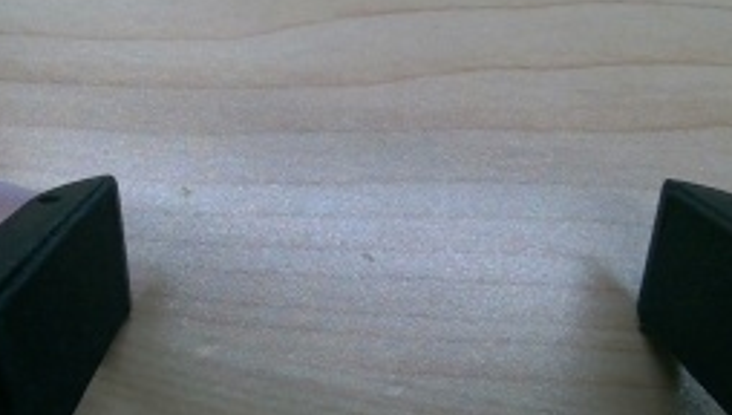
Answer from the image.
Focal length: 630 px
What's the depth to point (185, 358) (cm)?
I'd estimate 9 cm.
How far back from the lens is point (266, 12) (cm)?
It's 12 cm away.
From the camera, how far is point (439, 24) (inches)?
Looks like 5 in.
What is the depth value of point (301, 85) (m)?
0.12 m from the camera.
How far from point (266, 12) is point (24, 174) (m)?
Roughly 0.05 m.
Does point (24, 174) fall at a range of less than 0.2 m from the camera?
yes
